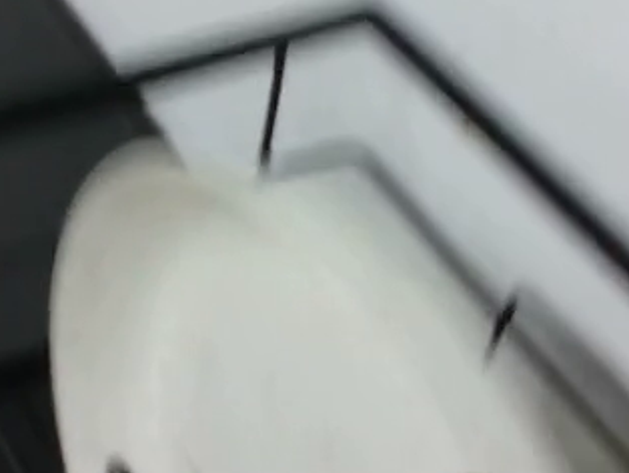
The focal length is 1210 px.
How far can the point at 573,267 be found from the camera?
380 millimetres

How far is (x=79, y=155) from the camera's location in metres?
0.469

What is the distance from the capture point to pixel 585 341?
0.379 metres

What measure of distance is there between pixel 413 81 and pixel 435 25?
27 millimetres

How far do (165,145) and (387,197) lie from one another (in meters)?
0.099

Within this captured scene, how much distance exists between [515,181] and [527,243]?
0.067ft

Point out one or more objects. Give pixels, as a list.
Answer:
- plate [279,393]

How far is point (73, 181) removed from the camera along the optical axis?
1.509 feet

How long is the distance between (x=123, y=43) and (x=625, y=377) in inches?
12.29

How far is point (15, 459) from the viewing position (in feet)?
1.239

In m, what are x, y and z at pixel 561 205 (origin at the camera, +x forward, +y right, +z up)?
(0.357, 0.072, 0.009)

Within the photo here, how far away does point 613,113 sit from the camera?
35.4cm

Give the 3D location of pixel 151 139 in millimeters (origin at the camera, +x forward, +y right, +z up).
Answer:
(486, -66, 39)

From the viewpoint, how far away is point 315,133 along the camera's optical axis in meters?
0.475

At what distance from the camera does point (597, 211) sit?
1.180 ft

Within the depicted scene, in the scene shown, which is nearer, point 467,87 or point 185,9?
point 467,87
